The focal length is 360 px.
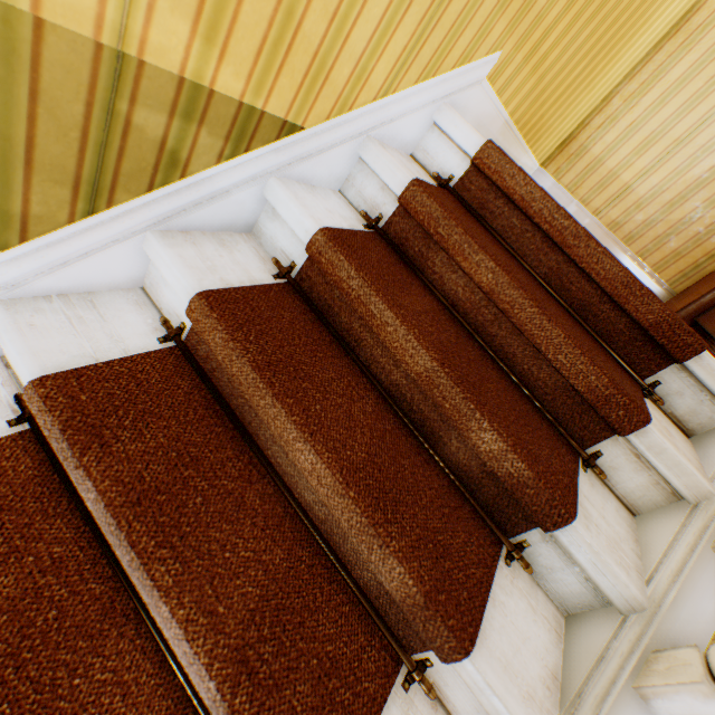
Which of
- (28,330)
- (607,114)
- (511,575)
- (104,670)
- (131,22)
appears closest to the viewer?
(131,22)

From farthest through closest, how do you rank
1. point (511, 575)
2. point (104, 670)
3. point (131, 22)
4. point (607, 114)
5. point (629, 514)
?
point (607, 114)
point (629, 514)
point (511, 575)
point (104, 670)
point (131, 22)

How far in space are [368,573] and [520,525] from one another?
0.46 metres

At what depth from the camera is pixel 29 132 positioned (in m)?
0.67

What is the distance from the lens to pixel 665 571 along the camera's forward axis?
94 centimetres

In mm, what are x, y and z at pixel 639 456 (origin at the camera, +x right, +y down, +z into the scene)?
(894, 313, 1133)

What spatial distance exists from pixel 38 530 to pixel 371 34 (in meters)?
1.53

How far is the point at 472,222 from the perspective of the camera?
4.53 feet

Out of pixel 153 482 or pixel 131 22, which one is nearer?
pixel 131 22

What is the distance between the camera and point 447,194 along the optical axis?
146 centimetres

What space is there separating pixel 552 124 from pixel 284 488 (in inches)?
118

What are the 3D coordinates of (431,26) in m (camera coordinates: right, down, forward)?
(0.23, -1.03, 1.11)

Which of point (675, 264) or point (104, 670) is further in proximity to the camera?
point (675, 264)

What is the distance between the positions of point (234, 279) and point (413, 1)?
93cm

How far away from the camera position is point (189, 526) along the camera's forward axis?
0.81 meters

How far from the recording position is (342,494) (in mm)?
847

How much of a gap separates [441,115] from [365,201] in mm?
487

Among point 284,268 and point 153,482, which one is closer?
point 153,482

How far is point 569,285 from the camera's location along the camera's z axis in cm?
140

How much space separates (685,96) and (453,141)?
245 cm

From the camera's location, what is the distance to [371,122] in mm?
1261

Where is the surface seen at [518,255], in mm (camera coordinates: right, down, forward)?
(660, -418, 1462)

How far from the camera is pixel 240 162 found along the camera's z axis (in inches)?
40.9
